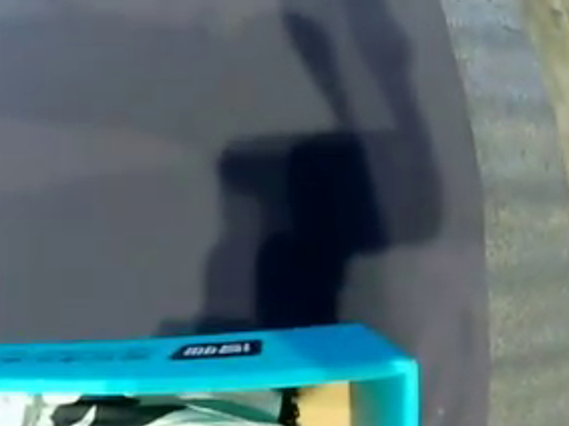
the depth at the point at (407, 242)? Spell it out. thirty-four centimetres
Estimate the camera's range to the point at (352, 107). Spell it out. thirty-six centimetres
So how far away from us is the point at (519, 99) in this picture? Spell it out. thirty-seven centimetres
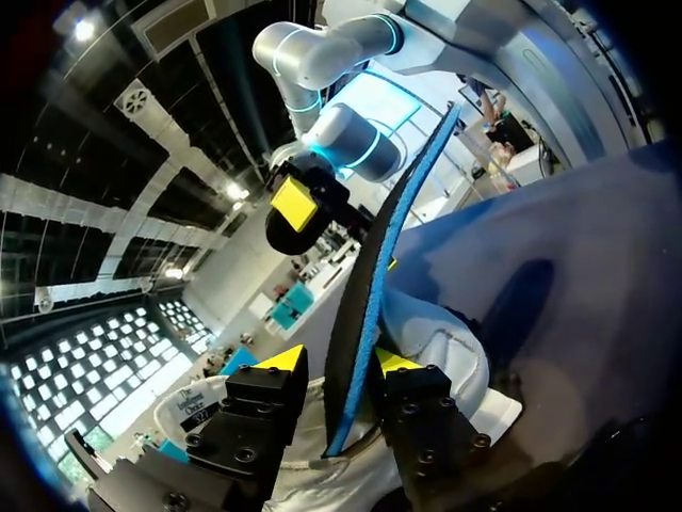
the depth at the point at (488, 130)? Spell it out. one hundred sixty-three centimetres
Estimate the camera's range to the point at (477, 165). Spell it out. two hundred seventy-three centimetres
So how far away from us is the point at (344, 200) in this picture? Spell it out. twenty-six centimetres
